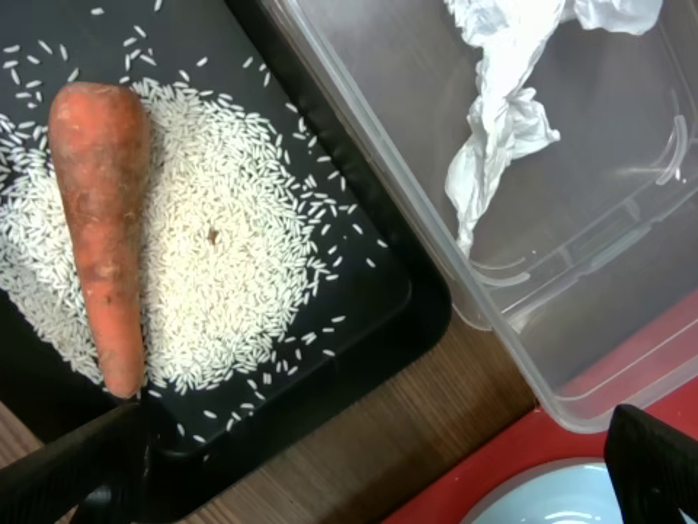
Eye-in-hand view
Question: If this picture were rotated 90 degrees clockwise, which of the white tissue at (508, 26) or the carrot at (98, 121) would be further left?
Answer: the carrot

Question: Would shoving the carrot leftward bring it closer to the middle of the picture?
Answer: no

Question: If the white tissue and the carrot traded places, would the white tissue then be on the right or left of the carrot in the photo?
Answer: left

Question: Which side should I shove the white tissue from, left or right, so it slides out of the frame across the closer side edge?
Answer: left

